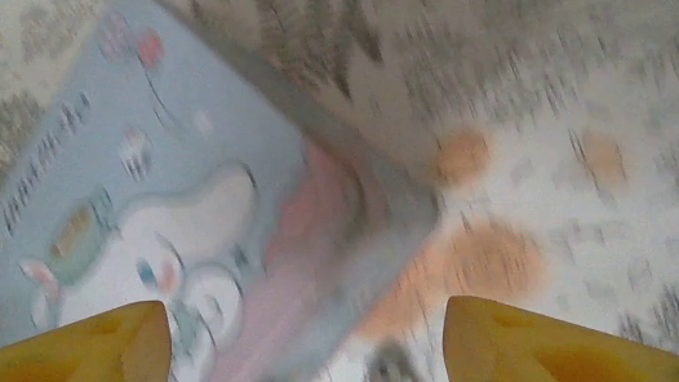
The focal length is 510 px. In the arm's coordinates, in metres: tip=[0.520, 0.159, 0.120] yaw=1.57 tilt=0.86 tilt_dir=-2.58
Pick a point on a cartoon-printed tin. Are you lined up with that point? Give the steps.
Cartoon-printed tin: at (165, 183)
Spot straight below the gripper: (455, 294)
Gap right in the picture: about -0.064 m
Gap up in the picture: about 0.036 m
Picture right, in the arm's axes = (cos(yaw), sin(yaw)) = (cos(1.57), sin(1.57)) = (0.001, 1.000)
Picture up, in the arm's axes = (-sin(yaw), cos(yaw)) = (-1.000, 0.001)
Move = gap right * picture right + gap up * picture up = -0.064 * (0.001, 1.000) + 0.036 * (-1.000, 0.001) = (-0.036, -0.064) m
Target = tip + move = (0.520, 0.159) + (-0.036, -0.064) = (0.484, 0.095) m
Length of the move = sqrt((-0.036)^2 + (-0.064)^2) = 0.073 m
Lined up (within 0.02 m)? 0.073 >= 0.02, so no
